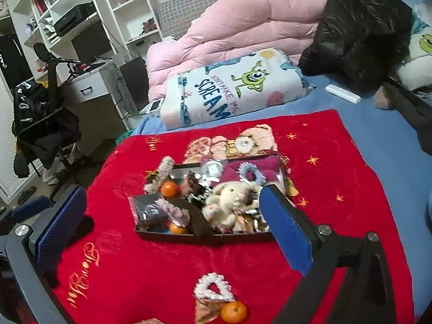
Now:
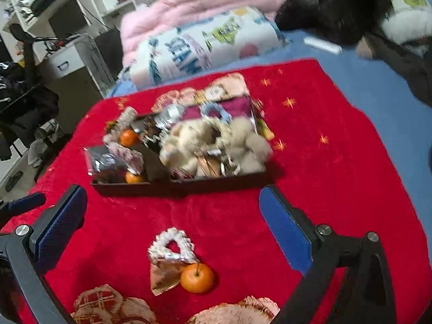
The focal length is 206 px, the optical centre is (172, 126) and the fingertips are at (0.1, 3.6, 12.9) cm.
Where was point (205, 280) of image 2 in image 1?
[241, 313]
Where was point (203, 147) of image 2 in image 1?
[242, 208]
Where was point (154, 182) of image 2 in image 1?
[200, 236]
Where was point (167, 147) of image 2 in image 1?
[212, 206]
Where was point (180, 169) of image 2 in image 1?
[221, 224]
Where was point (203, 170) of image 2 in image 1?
[241, 226]
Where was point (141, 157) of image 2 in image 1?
[188, 214]
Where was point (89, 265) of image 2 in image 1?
[136, 302]
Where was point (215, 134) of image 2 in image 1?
[252, 196]
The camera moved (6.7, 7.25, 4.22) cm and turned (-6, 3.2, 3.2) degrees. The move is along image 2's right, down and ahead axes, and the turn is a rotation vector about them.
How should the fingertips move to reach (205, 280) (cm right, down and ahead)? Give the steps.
In image 1: (241, 313)
Lens distortion: too large to triangulate
Depth ≈ 18.3 cm
Right of the camera ≈ 3.7 cm
Down from the camera ≈ 17.3 cm
Offset = (right, down, depth) - fingertips = (3.7, 17.3, 18.3) - (0.1, 3.6, 12.9) = (3.6, 13.7, 5.4) cm
Is that point where the fingertips would close? no
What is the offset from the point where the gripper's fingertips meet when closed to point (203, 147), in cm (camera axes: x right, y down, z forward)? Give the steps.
In image 1: (242, 208)
Lens distortion: too large to triangulate
Depth ≈ 31.2 cm
Right of the camera = (x - centre x) * depth / focal length = (203 - 172) * 31.2 / 206 = 4.7 cm
Down from the camera = (y - centre y) * depth / focal length = (147 - 126) * 31.2 / 206 = 3.2 cm
Offset = (right, down, depth) - fingertips = (4.7, 3.2, 31.2) - (0.1, 3.6, 12.9) = (4.6, -0.4, 18.3) cm
Is that point where the fingertips would close? no
